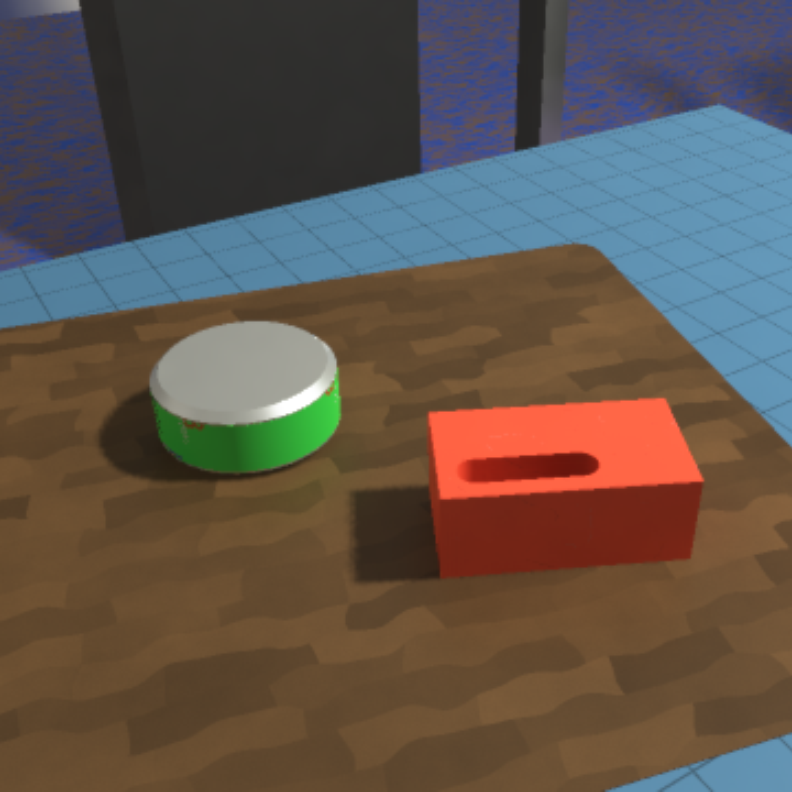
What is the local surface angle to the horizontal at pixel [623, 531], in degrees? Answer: 90
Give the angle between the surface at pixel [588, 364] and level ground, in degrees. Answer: 0
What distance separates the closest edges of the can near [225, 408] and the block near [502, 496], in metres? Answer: 0.056
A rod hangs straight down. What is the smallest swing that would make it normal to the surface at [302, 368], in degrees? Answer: 0
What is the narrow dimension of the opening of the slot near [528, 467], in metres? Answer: 0.015
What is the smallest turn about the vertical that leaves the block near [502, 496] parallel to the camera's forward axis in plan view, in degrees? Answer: 88
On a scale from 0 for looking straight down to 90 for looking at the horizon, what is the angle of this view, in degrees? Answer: 56
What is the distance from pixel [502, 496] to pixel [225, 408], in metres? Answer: 0.135
